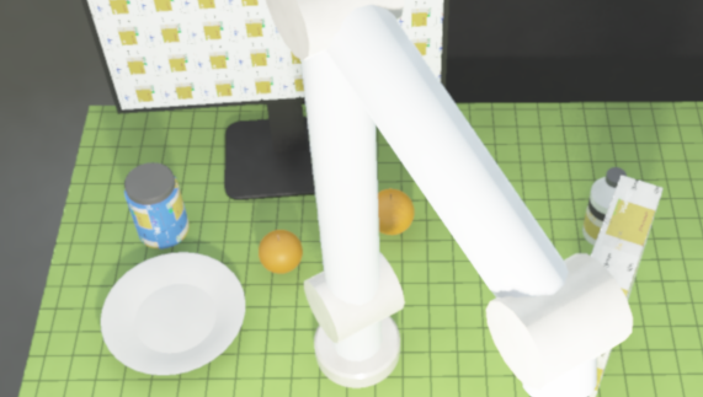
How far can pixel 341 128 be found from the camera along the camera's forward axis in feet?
3.577

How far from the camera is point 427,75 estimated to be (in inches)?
38.08

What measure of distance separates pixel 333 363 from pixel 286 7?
0.662 m

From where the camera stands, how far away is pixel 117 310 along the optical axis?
158.0cm

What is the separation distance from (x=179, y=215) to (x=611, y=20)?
2.889 feet

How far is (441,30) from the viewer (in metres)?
1.548

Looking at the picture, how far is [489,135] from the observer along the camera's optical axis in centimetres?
177.9

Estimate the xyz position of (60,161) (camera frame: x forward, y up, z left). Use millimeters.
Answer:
(2675, 93, 729)

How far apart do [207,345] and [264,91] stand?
399 millimetres

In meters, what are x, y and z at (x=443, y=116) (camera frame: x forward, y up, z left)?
(0.958, 0.076, -0.085)

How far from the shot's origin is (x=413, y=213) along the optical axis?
5.358 ft

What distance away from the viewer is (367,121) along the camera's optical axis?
110.2cm

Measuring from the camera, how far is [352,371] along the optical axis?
147.6 cm

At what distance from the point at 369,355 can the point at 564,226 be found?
0.400 m

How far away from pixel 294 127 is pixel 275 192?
0.111 m

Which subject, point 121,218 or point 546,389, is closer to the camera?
point 546,389

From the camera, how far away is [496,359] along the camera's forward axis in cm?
151.6

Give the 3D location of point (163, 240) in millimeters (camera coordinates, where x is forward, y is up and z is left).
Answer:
(1639, -65, 291)

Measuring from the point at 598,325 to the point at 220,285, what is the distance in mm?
778
